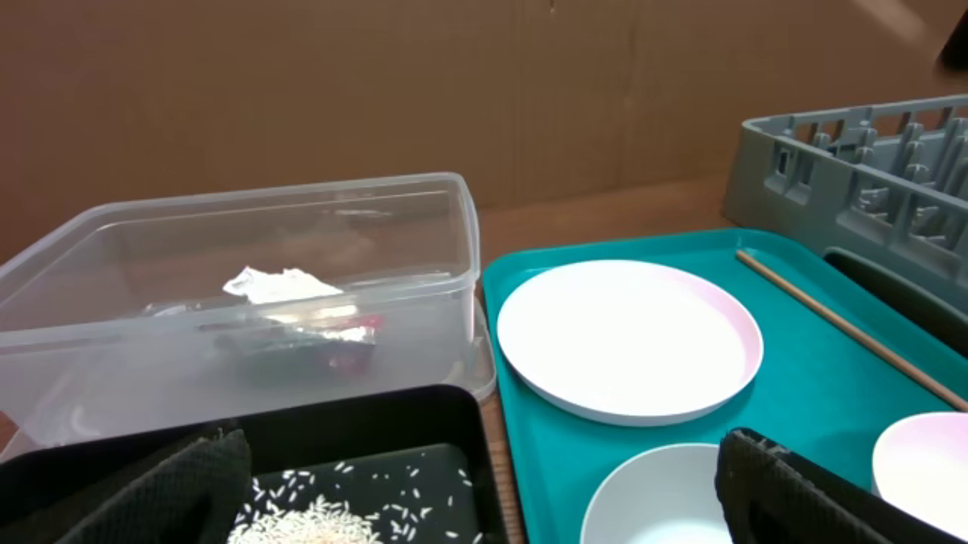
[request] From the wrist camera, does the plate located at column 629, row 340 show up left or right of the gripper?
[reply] My answer: right.
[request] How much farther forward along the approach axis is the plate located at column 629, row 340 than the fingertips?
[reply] About 24.2cm, forward only.
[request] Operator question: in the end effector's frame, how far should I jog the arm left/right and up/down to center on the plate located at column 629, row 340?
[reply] It's 10.9cm right and 13.7cm down.
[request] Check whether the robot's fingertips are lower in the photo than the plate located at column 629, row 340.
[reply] Yes.
